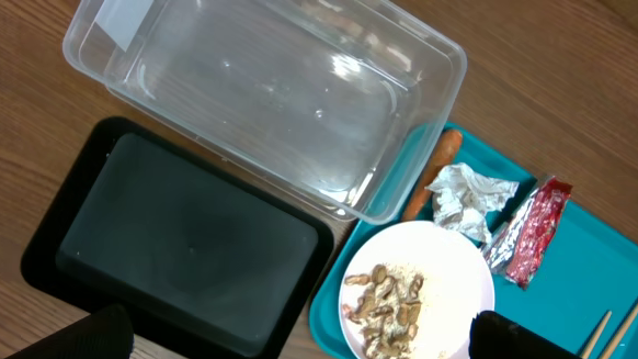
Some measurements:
Is the red wrapper more or less of a hazard to an arm working on the right side of the view than to one on the left? more
Compared with the spot now at the image centre, does the red wrapper slip out of the picture later or earlier when the camera turns left? earlier
